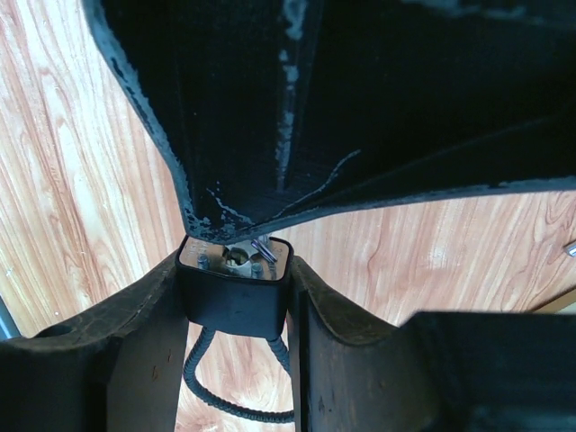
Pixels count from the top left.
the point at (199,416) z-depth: 9.8cm
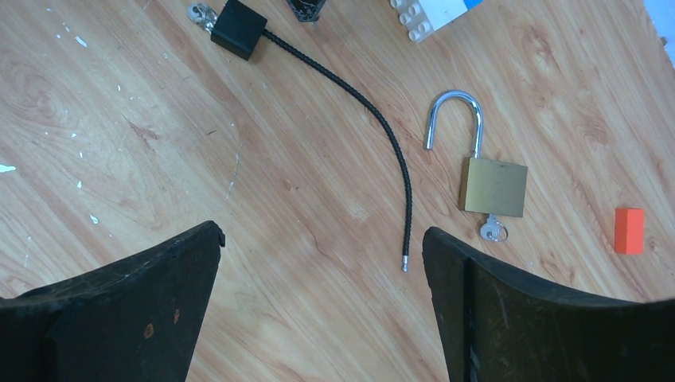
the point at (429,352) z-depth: 32.2cm
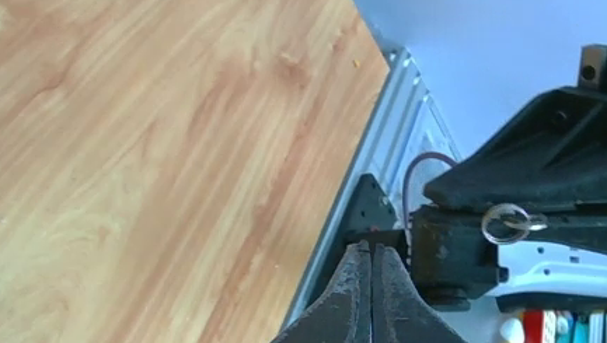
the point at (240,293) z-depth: 46.3cm
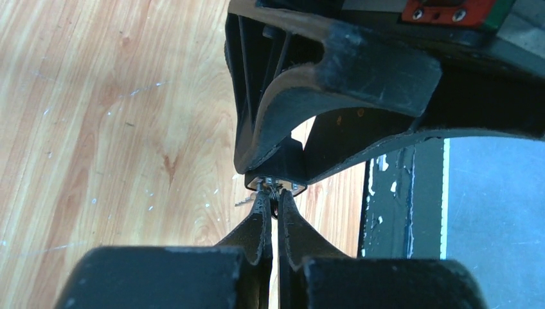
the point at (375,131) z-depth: 12.0cm
